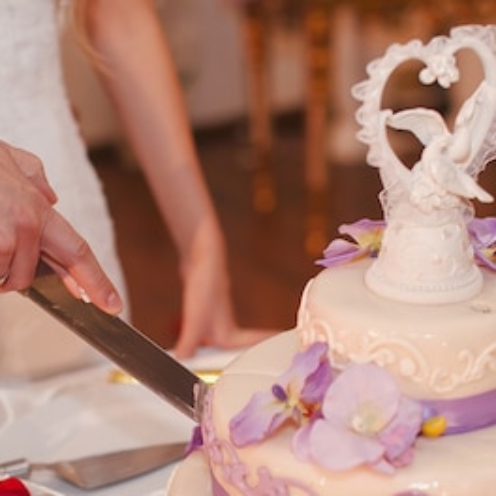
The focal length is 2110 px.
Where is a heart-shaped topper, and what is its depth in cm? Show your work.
Location: (438, 166)
Edge pixels: (416, 301), (457, 27)
Size in the image = sqrt((457 - 416)**2 + (301 - 27)**2) = 277 px
Actual size ~ 18.5 cm
Distance = focal length * actual size / size in the image = 2110 * 18.5 / 277 = 140.9 cm
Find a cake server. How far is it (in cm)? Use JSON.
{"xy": [83, 468], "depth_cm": 171.8}
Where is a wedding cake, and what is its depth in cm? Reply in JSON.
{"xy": [419, 466], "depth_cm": 134.8}
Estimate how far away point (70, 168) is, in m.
2.038
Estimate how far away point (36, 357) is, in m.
2.074
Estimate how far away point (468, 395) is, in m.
1.381
